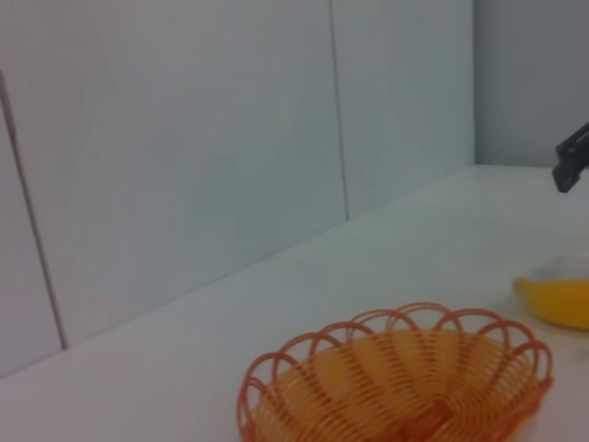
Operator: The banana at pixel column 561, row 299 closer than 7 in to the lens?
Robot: No.
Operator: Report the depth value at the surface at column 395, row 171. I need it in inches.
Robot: 31 in.
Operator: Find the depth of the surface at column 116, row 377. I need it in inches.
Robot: 16 in.
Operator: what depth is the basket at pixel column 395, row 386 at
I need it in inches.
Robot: 13 in.
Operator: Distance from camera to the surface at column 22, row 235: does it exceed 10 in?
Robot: Yes.
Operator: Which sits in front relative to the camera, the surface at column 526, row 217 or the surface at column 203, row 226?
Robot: The surface at column 203, row 226.
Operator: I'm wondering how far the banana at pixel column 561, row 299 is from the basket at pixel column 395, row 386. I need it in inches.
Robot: 6 in.
